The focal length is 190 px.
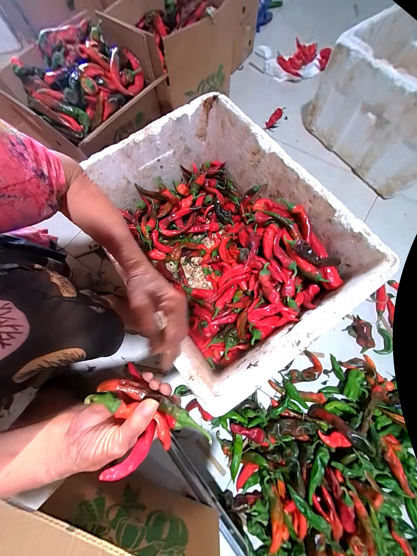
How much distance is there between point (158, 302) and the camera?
0.259 m

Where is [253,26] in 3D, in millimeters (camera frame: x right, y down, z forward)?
(200, -1112, 849)

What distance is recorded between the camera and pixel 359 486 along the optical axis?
406 mm

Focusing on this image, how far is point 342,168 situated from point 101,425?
987 millimetres

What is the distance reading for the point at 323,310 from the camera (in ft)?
1.155

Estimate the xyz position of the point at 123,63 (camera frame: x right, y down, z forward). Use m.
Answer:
(-0.218, -0.550, 0.492)

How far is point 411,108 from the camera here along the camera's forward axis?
52.7 centimetres

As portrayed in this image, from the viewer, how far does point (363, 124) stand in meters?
0.645

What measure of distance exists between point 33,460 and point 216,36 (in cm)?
94.4

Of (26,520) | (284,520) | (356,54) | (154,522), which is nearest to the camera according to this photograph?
(26,520)

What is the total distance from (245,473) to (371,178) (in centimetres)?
99.3

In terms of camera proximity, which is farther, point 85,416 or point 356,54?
point 356,54

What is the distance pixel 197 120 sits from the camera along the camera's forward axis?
1.626 ft

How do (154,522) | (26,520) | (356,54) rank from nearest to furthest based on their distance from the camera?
1. (26,520)
2. (154,522)
3. (356,54)

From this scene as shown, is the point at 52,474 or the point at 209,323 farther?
the point at 209,323

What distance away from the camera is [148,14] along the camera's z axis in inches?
20.40

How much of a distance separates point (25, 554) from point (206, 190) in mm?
720

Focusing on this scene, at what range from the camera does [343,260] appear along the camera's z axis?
1.470ft

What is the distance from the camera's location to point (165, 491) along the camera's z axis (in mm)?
395

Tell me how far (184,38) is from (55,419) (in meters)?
1.047

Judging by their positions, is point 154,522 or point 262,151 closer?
point 154,522

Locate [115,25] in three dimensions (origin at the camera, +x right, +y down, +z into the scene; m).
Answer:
(-0.231, -0.625, 0.475)

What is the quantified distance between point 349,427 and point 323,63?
1.392 m
